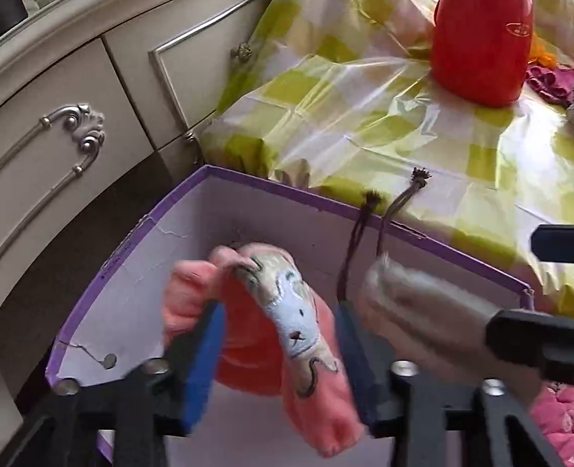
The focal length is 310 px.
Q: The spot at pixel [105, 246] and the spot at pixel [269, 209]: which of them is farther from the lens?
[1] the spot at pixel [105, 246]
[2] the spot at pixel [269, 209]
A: 1
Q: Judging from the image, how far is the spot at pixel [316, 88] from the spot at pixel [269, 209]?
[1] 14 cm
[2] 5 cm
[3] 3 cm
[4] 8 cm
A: 1
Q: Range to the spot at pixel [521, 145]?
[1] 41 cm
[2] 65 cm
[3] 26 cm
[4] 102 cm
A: 3
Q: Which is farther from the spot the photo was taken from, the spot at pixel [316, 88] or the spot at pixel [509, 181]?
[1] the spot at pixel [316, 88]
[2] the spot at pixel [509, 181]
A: 1
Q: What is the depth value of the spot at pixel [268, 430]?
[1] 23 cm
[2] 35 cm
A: 1
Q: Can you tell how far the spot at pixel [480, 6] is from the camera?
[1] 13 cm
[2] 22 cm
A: 2
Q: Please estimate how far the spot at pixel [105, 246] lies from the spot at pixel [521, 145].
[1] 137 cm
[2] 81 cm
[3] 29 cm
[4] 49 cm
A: 4
